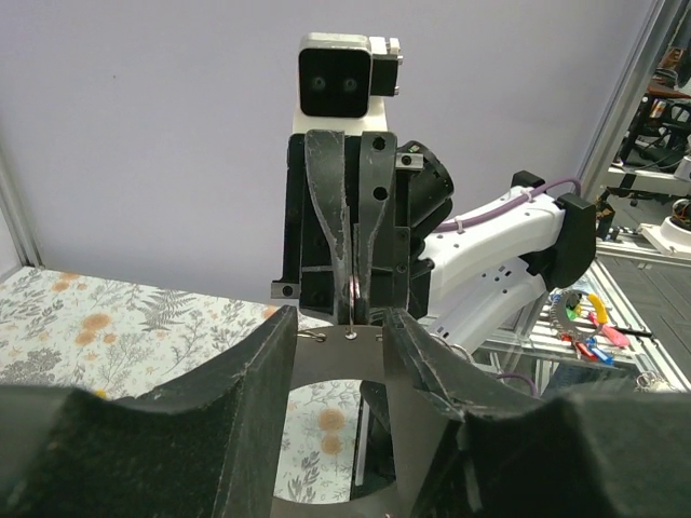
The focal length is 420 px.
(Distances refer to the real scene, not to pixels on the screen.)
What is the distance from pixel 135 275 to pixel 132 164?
25.1 centimetres

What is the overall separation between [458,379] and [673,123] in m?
5.698

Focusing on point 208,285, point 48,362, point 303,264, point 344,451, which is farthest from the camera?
point 208,285

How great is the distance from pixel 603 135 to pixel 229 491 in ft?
2.362

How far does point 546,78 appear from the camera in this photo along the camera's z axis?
1.986 feet

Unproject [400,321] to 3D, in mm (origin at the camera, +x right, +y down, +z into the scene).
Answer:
(16, 17, 127)

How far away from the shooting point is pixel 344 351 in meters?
0.158

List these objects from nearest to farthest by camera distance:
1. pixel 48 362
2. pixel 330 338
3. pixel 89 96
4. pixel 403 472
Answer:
1. pixel 403 472
2. pixel 330 338
3. pixel 48 362
4. pixel 89 96

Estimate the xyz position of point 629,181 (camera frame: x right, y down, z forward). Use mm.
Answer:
(520, -153, 767)

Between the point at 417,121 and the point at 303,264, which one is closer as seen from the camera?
the point at 303,264

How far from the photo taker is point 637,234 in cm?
126.0

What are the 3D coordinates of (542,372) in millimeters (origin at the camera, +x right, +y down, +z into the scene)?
(369, 206, 793)

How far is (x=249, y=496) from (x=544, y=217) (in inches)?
16.19

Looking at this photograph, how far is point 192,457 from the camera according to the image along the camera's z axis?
0.171 feet

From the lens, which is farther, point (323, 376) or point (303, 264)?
point (303, 264)

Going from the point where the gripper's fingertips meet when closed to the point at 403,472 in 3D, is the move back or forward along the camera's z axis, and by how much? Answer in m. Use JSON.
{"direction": "back", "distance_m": 0.049}

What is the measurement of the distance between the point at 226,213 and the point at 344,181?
61.4 cm

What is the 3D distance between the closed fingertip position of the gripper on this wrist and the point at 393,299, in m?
0.087

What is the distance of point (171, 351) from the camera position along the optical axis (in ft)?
2.287

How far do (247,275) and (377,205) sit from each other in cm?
68.7

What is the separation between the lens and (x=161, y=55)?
0.648 m

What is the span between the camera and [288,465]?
21.82 inches

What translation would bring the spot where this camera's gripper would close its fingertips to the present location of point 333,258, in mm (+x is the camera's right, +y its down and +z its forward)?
(-3, -21, 27)

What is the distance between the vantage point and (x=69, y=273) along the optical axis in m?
0.836

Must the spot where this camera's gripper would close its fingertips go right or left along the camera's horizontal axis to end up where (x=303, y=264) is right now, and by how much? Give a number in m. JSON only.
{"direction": "left", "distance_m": 0.020}

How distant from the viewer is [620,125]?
23.88 inches

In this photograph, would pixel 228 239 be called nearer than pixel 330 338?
No
